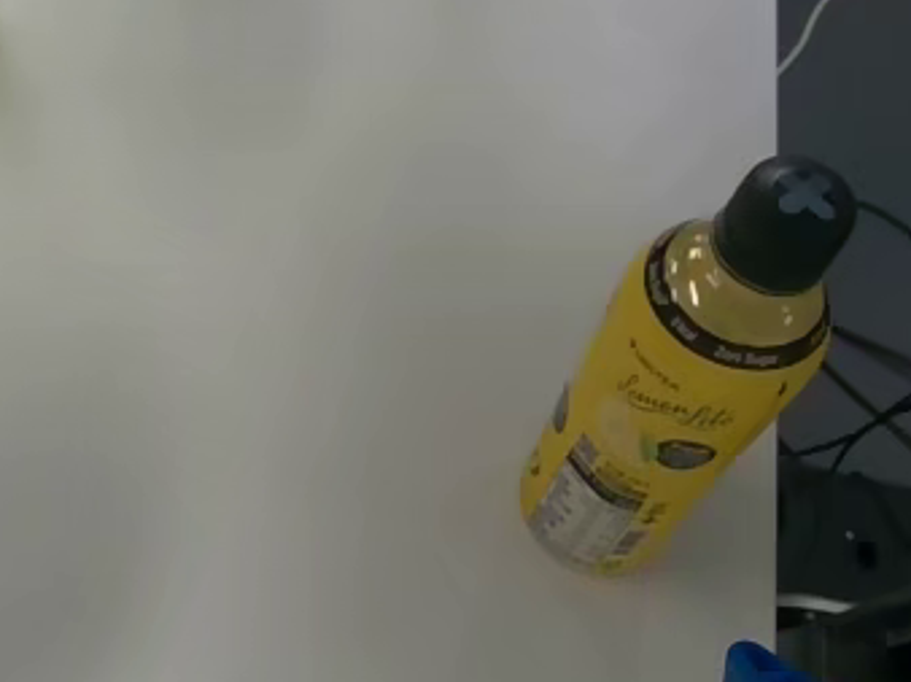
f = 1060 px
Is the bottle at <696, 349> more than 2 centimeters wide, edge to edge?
yes
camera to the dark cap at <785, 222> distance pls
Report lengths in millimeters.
about 266 millimeters
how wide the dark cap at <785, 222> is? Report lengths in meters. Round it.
about 0.03 meters
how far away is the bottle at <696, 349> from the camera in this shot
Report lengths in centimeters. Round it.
about 30 centimeters
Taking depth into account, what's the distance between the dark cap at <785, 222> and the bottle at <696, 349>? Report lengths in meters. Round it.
about 0.05 meters
